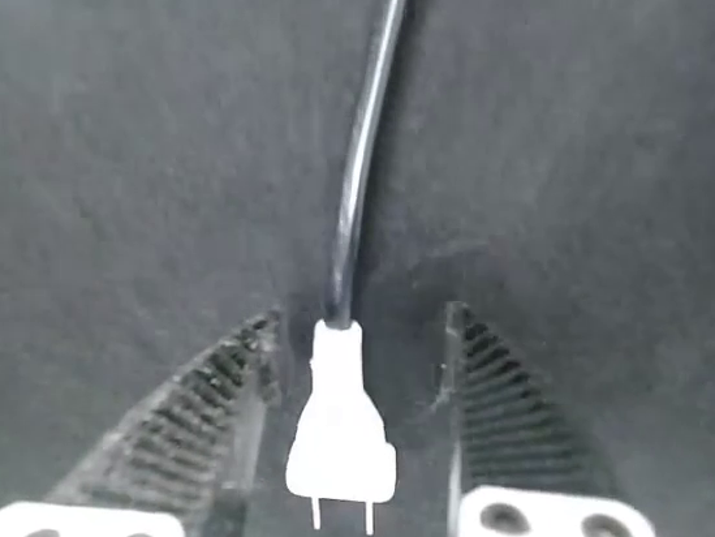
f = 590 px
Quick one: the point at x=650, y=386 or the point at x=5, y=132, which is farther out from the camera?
the point at x=650, y=386
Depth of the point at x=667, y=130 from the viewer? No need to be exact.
110 mm
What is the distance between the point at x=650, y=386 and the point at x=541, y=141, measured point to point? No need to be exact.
61 mm
